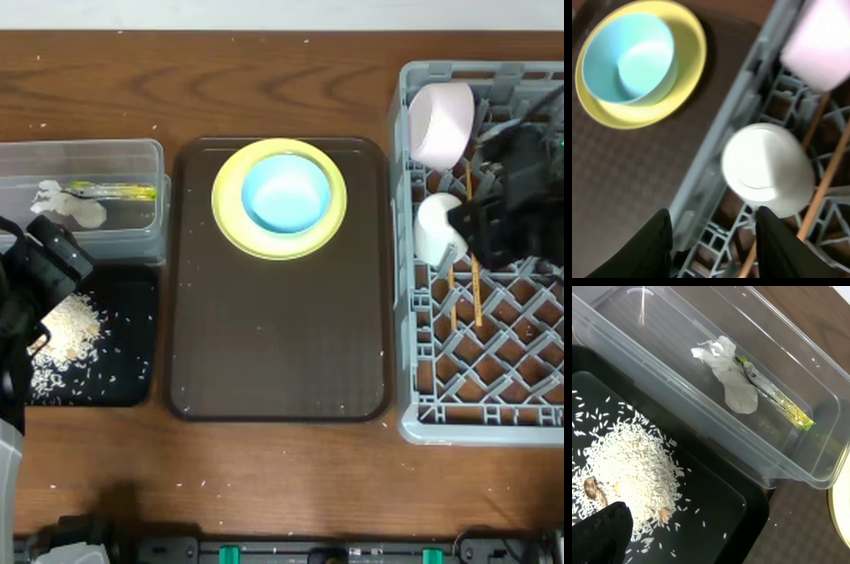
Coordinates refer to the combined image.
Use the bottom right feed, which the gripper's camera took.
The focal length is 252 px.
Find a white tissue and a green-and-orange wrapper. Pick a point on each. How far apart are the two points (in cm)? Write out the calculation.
White tissue: at (726, 374), depth ≈ 29.8 cm
Green-and-orange wrapper: at (777, 402), depth ≈ 31.4 cm
Offset in the image plane ≈ 7.0 cm
Depth offset = 31.4 - 29.8 = 1.6 cm
Straight-line distance = √(offset in the image plane² + depth offset²) = √(7.0² + 1.6²) = 7.2 cm
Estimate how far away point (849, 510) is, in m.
0.345
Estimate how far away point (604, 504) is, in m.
0.247
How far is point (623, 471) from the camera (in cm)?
26.0
